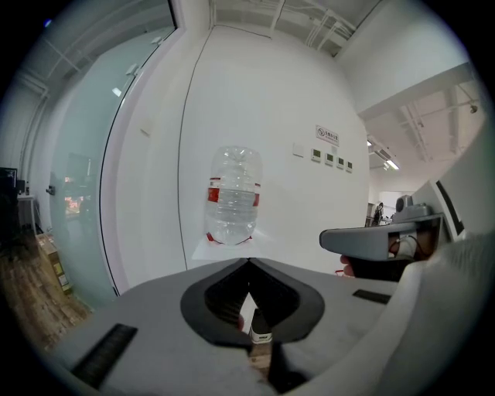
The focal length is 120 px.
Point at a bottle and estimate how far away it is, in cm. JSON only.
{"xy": [234, 193], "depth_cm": 46.5}
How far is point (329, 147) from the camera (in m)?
0.812
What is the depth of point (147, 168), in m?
0.593
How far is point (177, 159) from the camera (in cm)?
62.6
